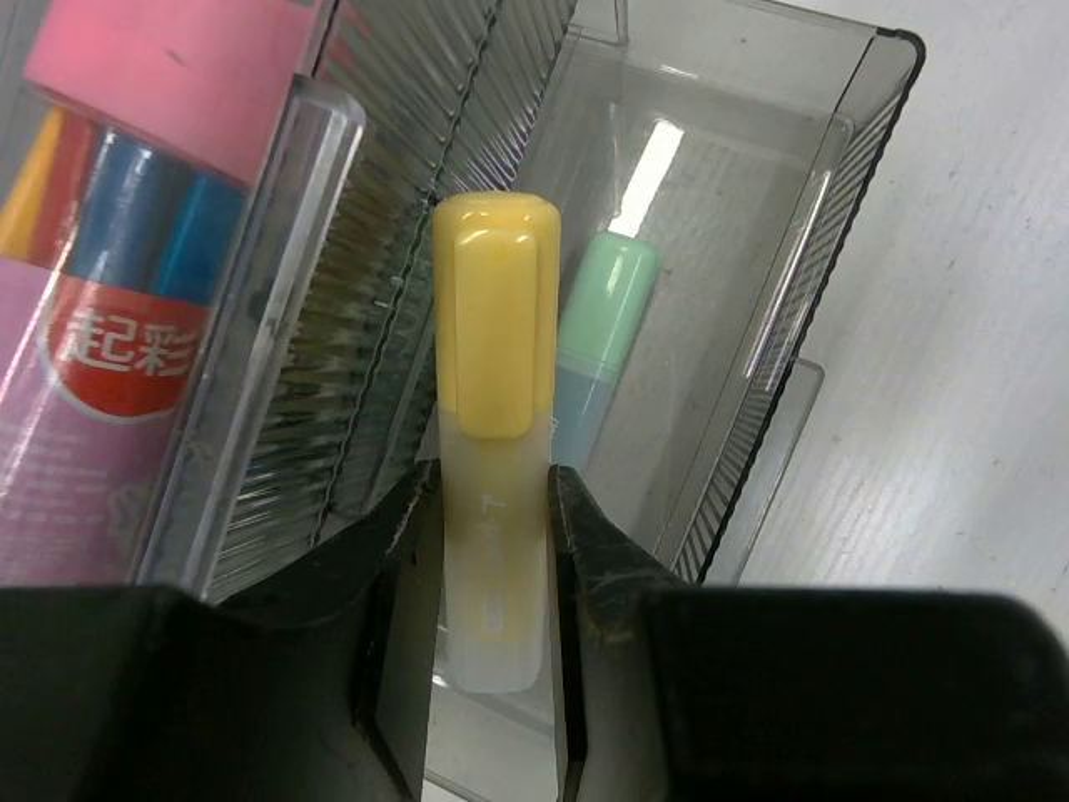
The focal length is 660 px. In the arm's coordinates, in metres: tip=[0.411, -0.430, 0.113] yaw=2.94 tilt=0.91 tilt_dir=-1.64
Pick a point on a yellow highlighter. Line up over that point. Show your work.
Yellow highlighter: pixel (490, 351)
Where the gripper would land: (498, 481)
Gap right in the image ≈ 0.005 m
Gap up in the image ≈ 0.027 m
Image right, in the arm's axes = (cos(yaw), sin(yaw)) = (cos(2.94), sin(2.94)) = (-0.980, 0.200)
Image up, in the arm's axes = (-sin(yaw), cos(yaw)) = (-0.200, -0.980)
Move = gap right × image right + gap up × image up = 0.005 × (-0.980, 0.200) + 0.027 × (-0.200, -0.980) = (-0.010, -0.025) m
Target = tip + move = (0.411, -0.430) + (-0.010, -0.025) = (0.401, -0.455) m
Distance to move = √((-0.010)² + (-0.025)²) = 0.027 m
Already lined up (within 0.02 m)? 0.027 ≥ 0.02, so no
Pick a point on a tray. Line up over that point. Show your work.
Tray: pixel (785, 251)
Where the gripper would land: (498, 481)
Gap right in the image ≈ 0.081 m
Gap up in the image ≈ 0.071 m
Image right, in the arm's axes = (cos(yaw), sin(yaw)) = (cos(2.94), sin(2.94)) = (-0.980, 0.200)
Image up, in the arm's axes = (-sin(yaw), cos(yaw)) = (-0.200, -0.980)
Move = gap right × image right + gap up × image up = 0.081 × (-0.980, 0.200) + 0.071 × (-0.200, -0.980) = (-0.094, -0.053) m
Target = tip + move = (0.411, -0.430) + (-0.094, -0.053) = (0.317, -0.483) m
Distance to move = √((-0.094)² + (-0.053)²) = 0.108 m
Already lined up (within 0.02 m)? 0.108 ≥ 0.02, so no
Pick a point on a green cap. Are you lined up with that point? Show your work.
Green cap: pixel (602, 318)
Where the gripper would land: (498, 481)
Gap right in the image ≈ 0.018 m
Gap up in the image ≈ 0.050 m
Image right, in the arm's axes = (cos(yaw), sin(yaw)) = (cos(2.94), sin(2.94)) = (-0.980, 0.200)
Image up, in the arm's axes = (-sin(yaw), cos(yaw)) = (-0.200, -0.980)
Move = gap right × image right + gap up × image up = 0.018 × (-0.980, 0.200) + 0.050 × (-0.200, -0.980) = (-0.028, -0.045) m
Target = tip + move = (0.411, -0.430) + (-0.028, -0.045) = (0.383, -0.475) m
Distance to move = √((-0.028)² + (-0.045)²) = 0.053 m
Lined up (within 0.02 m)? 0.053 ≥ 0.02, so no
